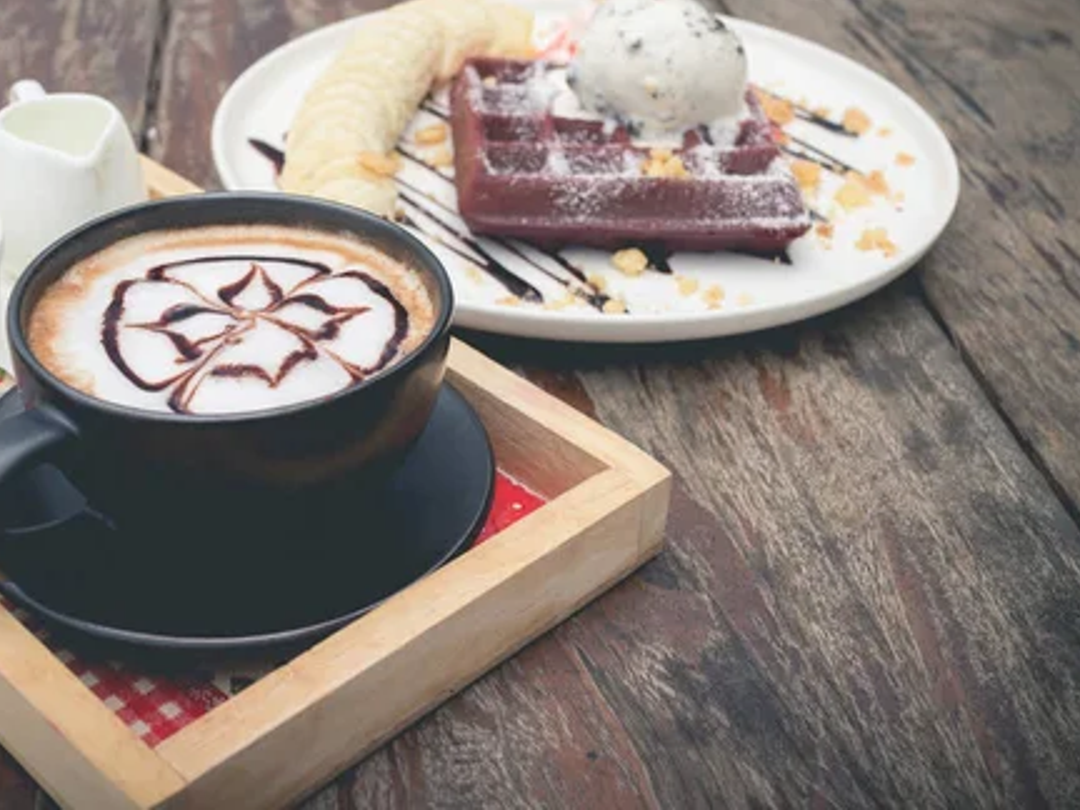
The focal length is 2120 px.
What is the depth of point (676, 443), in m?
0.63
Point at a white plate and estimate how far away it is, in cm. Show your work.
Position in the image: (713, 271)
Opposite edges: (213, 156), (948, 221)
Apparent span = sqrt((948 - 213)^2 + (221 - 156)^2) = 738 px
True span ≈ 26.5 cm
Depth = focal length * true span / apparent span = 2120 * 26.5 / 738 = 76.1 cm
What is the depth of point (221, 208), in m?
0.58
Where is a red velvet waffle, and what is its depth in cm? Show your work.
Position in the image: (608, 176)
Opposite edges: (456, 141), (808, 218)
Apparent span = sqrt((808 - 456)^2 + (218 - 141)^2) = 360 px
True span ≈ 12.3 cm
Depth = focal length * true span / apparent span = 2120 * 12.3 / 360 = 72.4 cm
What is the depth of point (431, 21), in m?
0.84
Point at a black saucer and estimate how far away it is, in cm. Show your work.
Position in the image: (258, 586)
Opposite edges: (3, 591), (483, 516)
Apparent span = sqrt((483 - 3)^2 + (591 - 516)^2) = 486 px
True span ≈ 12.0 cm
Depth = focal length * true span / apparent span = 2120 * 12.0 / 486 = 52.3 cm
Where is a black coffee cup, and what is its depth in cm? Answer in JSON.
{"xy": [201, 448], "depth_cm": 49.1}
